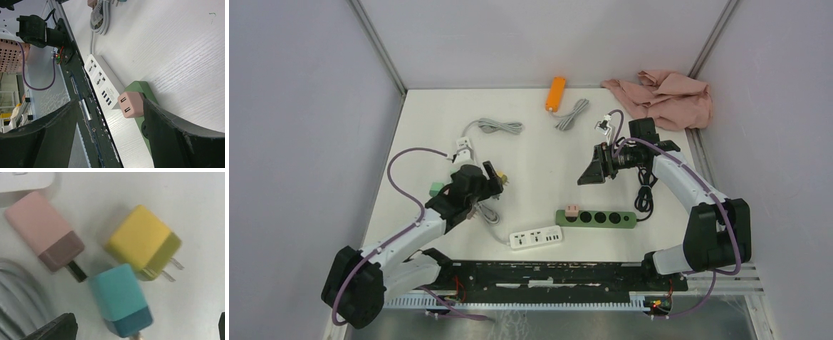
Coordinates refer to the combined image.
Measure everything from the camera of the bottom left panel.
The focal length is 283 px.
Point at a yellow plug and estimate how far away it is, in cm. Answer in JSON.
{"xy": [143, 241], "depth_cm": 20.4}
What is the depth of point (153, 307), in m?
0.235
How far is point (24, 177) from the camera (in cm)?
17.2
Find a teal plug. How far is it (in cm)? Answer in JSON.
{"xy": [121, 299], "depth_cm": 18.5}
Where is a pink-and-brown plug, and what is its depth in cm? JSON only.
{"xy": [45, 230], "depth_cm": 16.7}
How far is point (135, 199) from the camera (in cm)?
23.0
